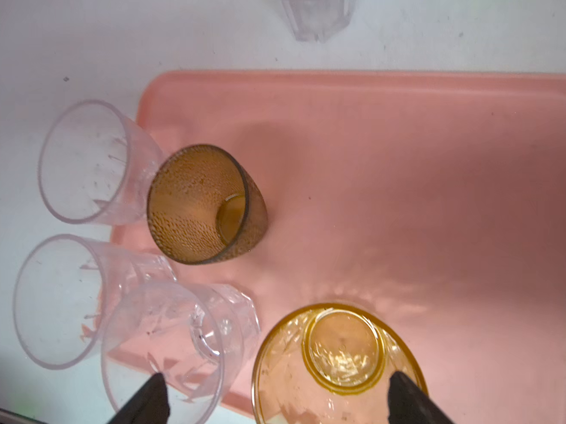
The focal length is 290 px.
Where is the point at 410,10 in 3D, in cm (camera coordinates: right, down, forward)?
(10.6, -15.9, 25.3)

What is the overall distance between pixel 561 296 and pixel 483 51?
175mm

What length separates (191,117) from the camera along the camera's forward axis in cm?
28.6

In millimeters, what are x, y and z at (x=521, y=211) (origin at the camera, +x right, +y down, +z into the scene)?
(165, 0, 207)

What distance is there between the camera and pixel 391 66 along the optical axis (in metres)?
0.249

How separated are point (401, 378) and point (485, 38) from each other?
0.845 feet

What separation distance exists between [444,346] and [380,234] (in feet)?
0.281

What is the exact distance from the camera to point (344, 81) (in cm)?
25.0

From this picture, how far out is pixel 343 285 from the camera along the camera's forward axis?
227mm

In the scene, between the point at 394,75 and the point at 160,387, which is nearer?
the point at 160,387

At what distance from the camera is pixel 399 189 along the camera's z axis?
0.750 feet

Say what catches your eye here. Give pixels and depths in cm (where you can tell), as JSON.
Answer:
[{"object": "pink tray", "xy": [456, 168], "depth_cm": 22.1}, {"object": "clear tumbler", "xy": [162, 351]}, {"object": "amber tumbler", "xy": [341, 368]}]

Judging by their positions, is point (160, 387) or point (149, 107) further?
point (149, 107)

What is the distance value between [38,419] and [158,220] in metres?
0.276

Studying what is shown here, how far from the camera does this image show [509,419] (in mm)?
190

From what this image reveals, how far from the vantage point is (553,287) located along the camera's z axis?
19.6cm

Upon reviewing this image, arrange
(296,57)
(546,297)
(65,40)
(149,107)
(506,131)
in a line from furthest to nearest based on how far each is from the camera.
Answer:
(65,40) → (149,107) → (296,57) → (506,131) → (546,297)

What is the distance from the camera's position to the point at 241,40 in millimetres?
290
